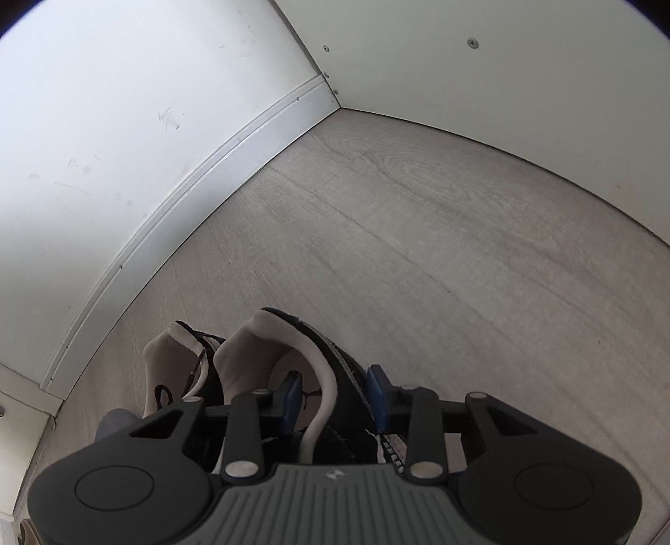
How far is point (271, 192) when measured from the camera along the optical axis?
0.41 metres

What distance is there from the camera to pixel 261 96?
371 millimetres

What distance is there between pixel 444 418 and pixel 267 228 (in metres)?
0.33

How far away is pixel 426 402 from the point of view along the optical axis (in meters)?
0.08

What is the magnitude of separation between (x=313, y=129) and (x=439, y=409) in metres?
0.49

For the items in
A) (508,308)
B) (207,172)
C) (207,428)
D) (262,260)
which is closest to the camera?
(207,428)

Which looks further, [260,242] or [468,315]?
[260,242]

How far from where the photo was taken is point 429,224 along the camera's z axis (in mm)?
268

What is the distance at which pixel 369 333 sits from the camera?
23.6 cm

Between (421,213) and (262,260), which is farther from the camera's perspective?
(262,260)

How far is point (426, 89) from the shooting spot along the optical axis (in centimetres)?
25.9

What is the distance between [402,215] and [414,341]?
0.13 meters

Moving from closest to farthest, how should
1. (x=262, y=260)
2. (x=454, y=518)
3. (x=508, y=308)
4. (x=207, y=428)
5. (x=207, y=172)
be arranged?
(x=454, y=518) → (x=207, y=428) → (x=508, y=308) → (x=262, y=260) → (x=207, y=172)

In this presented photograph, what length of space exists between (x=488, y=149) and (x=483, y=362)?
0.772 feet

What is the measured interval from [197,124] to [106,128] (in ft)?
0.43

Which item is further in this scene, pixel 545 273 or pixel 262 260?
pixel 262 260

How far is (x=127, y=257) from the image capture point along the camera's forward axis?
0.39 metres

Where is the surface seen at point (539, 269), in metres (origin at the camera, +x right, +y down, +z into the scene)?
(0.157, -0.025, 0.207)

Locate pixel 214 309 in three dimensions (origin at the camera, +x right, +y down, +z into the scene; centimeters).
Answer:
(-13.9, 0.9, 32.9)

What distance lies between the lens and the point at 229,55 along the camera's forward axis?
30.9 centimetres

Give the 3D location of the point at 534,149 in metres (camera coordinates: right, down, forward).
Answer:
(0.170, -0.132, 0.210)

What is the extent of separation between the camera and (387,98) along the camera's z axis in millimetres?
324

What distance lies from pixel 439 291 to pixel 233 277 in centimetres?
22.8
